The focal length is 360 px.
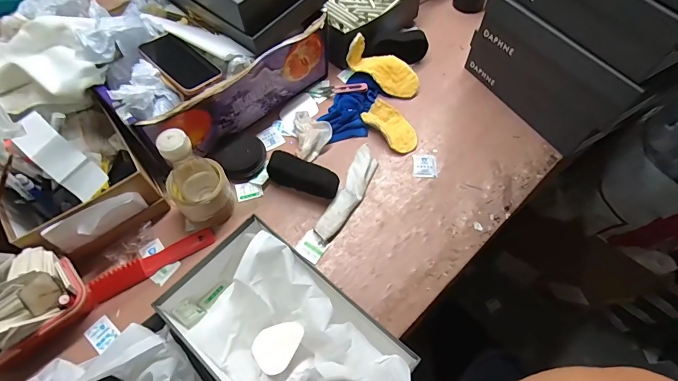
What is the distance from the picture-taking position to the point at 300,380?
45.3cm

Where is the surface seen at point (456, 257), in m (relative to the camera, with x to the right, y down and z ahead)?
(0.191, 0.109, 0.590)

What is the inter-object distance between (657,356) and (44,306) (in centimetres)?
155.1

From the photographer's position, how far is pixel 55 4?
0.623m

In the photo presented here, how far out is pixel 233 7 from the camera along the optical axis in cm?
57.1

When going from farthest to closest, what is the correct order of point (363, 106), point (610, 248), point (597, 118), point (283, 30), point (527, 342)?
point (527, 342)
point (610, 248)
point (363, 106)
point (283, 30)
point (597, 118)

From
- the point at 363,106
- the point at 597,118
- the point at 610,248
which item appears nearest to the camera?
the point at 597,118

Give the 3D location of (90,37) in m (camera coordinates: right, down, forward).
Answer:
(-0.365, -0.225, 0.536)

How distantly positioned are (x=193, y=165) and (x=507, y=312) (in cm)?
110.0

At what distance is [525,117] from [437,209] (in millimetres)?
282

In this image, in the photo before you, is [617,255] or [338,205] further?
[617,255]

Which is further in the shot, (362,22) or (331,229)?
(362,22)

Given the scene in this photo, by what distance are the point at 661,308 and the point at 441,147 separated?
2.804ft

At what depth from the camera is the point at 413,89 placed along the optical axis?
760 mm

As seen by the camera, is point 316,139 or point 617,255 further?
point 617,255

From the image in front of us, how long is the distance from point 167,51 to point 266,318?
50.5cm

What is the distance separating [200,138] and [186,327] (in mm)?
309

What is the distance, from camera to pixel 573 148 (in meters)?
0.658

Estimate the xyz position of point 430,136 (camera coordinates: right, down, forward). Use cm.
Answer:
(18.0, -10.5, 71.3)

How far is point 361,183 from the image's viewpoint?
0.644m

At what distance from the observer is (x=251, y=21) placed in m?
0.700

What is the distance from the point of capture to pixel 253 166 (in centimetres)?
66.7

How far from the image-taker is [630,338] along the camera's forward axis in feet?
3.762
